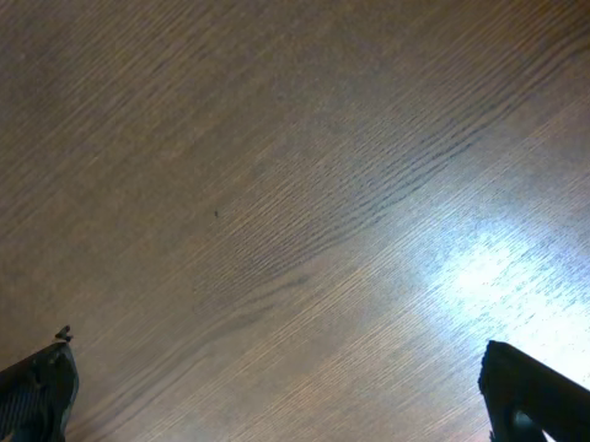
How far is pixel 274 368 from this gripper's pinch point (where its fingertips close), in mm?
244

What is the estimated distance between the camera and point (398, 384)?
34.0 cm

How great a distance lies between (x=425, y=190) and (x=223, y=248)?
15.7cm

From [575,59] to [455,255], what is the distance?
16.3 cm

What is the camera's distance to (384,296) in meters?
0.32

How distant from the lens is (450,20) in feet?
0.91

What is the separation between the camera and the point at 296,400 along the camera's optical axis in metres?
0.33

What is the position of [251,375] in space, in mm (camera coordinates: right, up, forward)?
(-36, -125, 322)

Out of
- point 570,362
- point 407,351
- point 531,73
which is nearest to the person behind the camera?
point 531,73

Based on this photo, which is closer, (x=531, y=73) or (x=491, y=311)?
(x=531, y=73)

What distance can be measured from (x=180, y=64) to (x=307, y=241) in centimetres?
15.3

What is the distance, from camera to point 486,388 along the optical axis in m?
0.10

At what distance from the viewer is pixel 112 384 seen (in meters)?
0.31

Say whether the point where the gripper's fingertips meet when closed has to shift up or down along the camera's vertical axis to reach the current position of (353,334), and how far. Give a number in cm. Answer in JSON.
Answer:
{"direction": "down", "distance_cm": 5.7}

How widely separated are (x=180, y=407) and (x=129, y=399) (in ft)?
0.13

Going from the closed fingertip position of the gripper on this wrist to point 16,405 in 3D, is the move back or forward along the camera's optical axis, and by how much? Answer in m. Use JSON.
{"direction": "back", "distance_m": 0.023}

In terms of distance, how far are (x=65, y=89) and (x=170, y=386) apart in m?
0.24

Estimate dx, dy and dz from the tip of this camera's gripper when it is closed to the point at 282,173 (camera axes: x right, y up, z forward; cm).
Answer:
(-0.3, 6.9, 19.3)

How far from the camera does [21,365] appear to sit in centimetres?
7.6

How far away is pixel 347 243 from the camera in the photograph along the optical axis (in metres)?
0.31

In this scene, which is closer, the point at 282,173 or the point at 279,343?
the point at 282,173

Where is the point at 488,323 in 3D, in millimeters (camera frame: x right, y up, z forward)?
(158, -84, 337)

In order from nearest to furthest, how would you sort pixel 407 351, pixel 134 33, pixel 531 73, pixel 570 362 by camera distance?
pixel 134 33 → pixel 531 73 → pixel 407 351 → pixel 570 362

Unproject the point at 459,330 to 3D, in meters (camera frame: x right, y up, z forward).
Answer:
(0.134, -0.090, 0.335)

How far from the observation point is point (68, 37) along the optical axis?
24.9 centimetres

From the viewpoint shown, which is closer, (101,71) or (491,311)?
(101,71)
